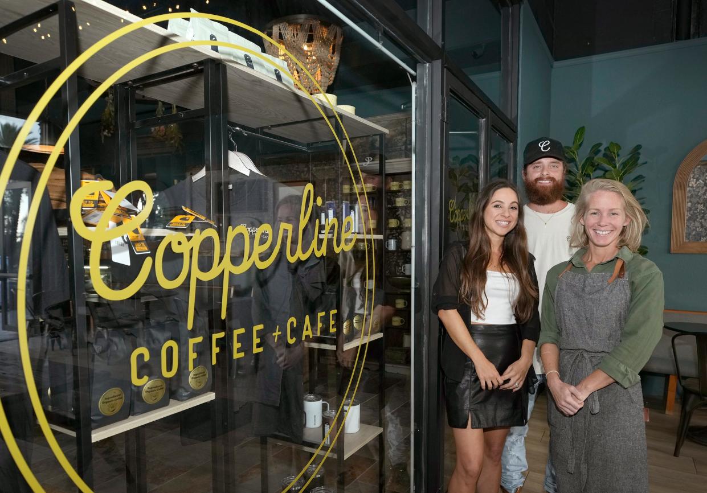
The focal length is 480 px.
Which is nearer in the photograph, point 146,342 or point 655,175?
point 146,342

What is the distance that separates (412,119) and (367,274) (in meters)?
0.78

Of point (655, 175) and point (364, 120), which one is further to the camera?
point (655, 175)

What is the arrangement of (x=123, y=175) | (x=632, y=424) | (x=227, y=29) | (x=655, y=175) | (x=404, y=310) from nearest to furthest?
(x=123, y=175) → (x=227, y=29) → (x=632, y=424) → (x=404, y=310) → (x=655, y=175)

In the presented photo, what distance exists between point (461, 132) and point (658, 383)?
3.63 metres

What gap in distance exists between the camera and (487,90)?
319cm

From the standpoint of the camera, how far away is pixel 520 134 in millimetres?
3922

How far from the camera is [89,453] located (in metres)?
0.94

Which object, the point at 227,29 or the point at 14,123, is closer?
the point at 14,123

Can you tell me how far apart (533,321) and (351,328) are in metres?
0.80

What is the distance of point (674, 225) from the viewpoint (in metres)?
4.54

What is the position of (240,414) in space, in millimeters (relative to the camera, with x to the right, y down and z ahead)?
(-308, 458, 1299)

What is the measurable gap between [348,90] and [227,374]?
3.59 feet

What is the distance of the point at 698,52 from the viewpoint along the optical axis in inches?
179

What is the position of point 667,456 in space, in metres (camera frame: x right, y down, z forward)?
(2.11, 1.42, 3.20)

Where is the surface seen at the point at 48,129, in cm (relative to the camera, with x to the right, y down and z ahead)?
(-54, -21, 84)

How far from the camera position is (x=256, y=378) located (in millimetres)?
1339

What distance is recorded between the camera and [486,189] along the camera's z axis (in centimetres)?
205

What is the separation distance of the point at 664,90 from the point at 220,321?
16.8 ft

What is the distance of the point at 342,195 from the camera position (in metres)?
1.71

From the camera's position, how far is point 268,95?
4.53 feet

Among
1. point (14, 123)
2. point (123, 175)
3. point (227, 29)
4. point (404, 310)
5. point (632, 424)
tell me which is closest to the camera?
point (14, 123)

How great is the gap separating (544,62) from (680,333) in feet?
9.27
